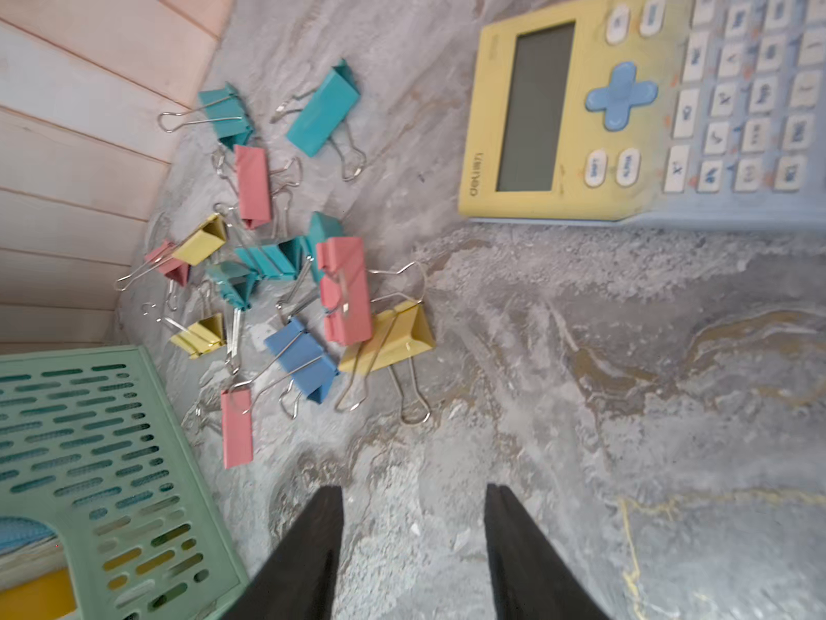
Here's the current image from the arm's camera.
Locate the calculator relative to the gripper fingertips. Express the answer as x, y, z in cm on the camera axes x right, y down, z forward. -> 10.0, -10.6, 1.3
